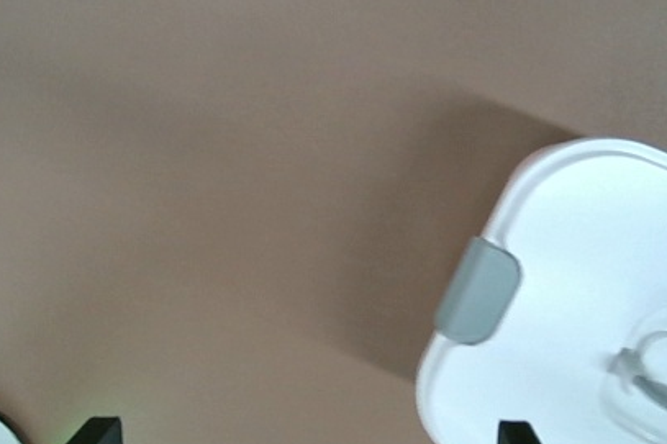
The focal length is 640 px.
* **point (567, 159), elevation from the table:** 15.4 cm
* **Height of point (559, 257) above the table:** 15.7 cm
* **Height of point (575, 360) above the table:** 15.6 cm
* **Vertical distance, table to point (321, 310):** 0.0 cm
